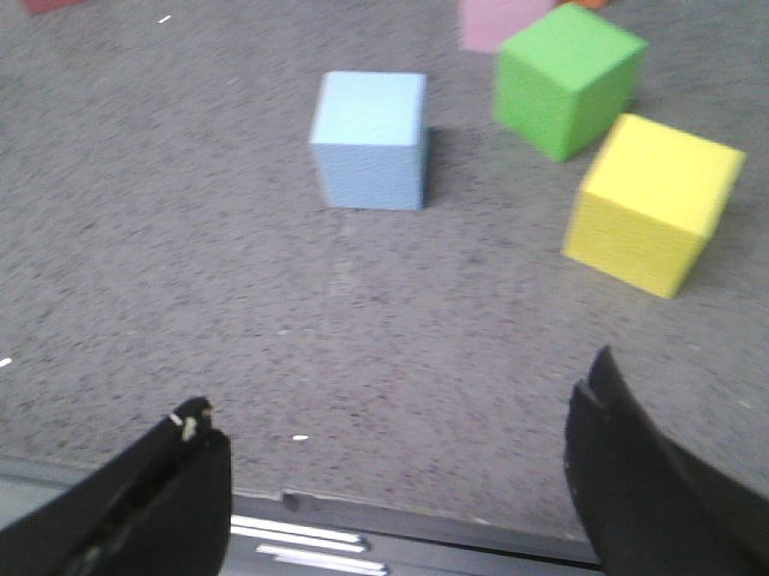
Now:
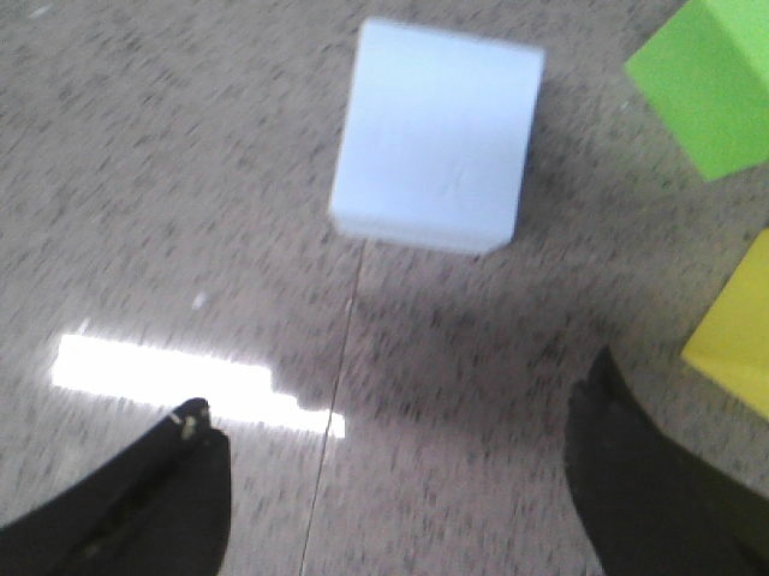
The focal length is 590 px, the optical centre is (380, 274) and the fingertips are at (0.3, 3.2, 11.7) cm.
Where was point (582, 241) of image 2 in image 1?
[485, 200]
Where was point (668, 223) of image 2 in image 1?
[539, 186]
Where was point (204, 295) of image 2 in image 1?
[242, 245]
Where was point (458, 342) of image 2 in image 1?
[409, 258]
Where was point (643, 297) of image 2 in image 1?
[532, 226]
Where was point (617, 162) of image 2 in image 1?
[499, 161]
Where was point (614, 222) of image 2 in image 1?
[504, 189]
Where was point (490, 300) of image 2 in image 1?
[429, 234]
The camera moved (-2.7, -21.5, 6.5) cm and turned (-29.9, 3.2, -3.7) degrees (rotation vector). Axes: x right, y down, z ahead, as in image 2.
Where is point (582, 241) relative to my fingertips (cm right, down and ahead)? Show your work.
Match in image 1: (485, 200)
Lens distortion: small
Without the rotation = (485, 200) rotated by (29.9, -3.2, 3.7) degrees = (489, -160)
Disparity in y = -160 - 241 = -401 px
Pixels from centre = -160 - 274 = -434 px
Depth = (focal length · move down - pixels from centre · move ahead) / disparity = (590 · (-21.5) - (-434) · 6.5) / (-401) = (-12685 - (-2821)) / (-401) = -9864 / (-401) = 24.6 cm
Right of the camera = (x - centre x) · depth / focal length = (582 - 380) · 24.6 / 590 = 8.4 cm
Down from the camera = (y - centre y) · depth / focal length = (241 - 274) · 24.6 / 590 = -1.4 cm
From the fingertips = (right, down, depth) - fingertips = (8.4, -1.4, 24.6) - (0.3, 3.2, 11.7) = (8.1, -4.6, 12.9) cm
Between the fingers? no
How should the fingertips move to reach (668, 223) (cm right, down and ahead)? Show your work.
Match in image 1: (539, 186)
Lens distortion: small
Without the rotation = (539, 186) rotated by (29.9, -3.2, 3.7) degrees = (557, -174)
Disparity in y = -174 - 223 = -397 px
Pixels from centre = -174 - 274 = -448 px
Depth = (focal length · move down - pixels from centre · move ahead) / disparity = (590 · (-21.5) - (-448) · 6.5) / (-397) = (-12685 - (-2912)) / (-397) = -9773 / (-397) = 24.6 cm
Right of the camera ≈ 11.9 cm
Down from the camera ≈ -2.1 cm
From the fingertips = (right, down, depth) - fingertips = (11.9, -2.1, 24.6) - (0.3, 3.2, 11.7) = (11.6, -5.3, 12.9) cm
Between the fingers? no
